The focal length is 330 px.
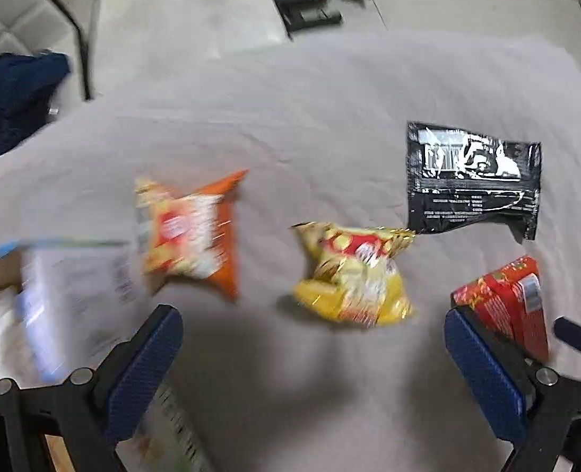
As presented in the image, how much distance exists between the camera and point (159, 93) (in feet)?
0.725

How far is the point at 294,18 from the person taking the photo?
0.931 meters

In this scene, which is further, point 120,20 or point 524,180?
point 120,20

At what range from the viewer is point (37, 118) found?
0.516 m

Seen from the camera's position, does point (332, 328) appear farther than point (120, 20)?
No

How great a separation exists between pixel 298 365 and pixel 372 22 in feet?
3.779

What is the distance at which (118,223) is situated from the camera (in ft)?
0.724

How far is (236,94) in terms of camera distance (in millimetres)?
219

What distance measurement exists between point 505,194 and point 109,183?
309mm

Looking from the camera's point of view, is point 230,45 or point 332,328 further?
point 230,45

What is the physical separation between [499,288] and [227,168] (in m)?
0.221

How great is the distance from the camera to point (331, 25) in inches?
37.05

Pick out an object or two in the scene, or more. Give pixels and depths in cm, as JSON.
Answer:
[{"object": "yellow packet", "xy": [356, 273], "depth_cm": 19.3}, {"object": "orange packet", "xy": [190, 240], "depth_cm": 18.3}, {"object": "black packet", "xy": [471, 181], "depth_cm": 21.8}, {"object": "bench", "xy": [311, 107], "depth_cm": 22.0}]

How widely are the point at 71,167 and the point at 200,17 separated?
49.3cm

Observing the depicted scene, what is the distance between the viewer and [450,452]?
22.7cm

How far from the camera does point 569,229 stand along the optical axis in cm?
22.3

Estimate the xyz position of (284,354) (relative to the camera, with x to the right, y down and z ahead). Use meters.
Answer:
(-0.005, 0.087, 0.229)

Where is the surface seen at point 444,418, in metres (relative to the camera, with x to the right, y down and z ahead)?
(0.129, 0.162, 0.228)
